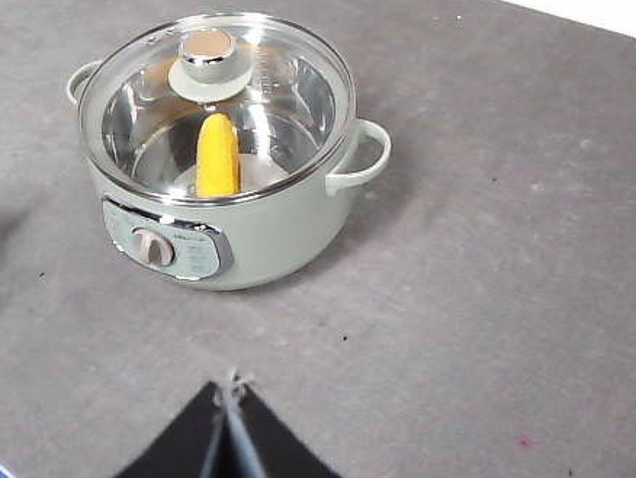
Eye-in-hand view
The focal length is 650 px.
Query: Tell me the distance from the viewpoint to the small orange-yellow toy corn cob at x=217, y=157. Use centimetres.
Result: I'd say 59.8 cm.
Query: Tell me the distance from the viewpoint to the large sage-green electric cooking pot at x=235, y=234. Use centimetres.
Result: I'd say 51.7 cm.
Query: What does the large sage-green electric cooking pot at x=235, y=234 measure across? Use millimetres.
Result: Roughly 240 mm.
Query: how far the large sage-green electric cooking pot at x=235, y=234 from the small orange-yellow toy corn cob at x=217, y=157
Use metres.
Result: Approximately 0.111 m.
